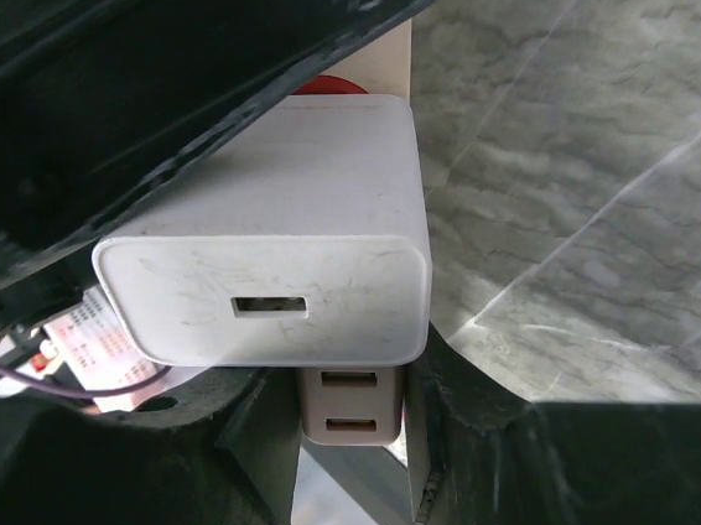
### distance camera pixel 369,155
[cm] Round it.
About 9 centimetres from the camera.

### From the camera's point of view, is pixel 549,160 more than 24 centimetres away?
Nope

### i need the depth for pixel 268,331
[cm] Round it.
Its depth is about 9 centimetres.

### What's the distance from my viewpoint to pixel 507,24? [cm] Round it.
I'd say 12 centimetres.

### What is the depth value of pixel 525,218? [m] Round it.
It's roughly 0.14 metres from the lens.

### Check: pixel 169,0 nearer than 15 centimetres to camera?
Yep

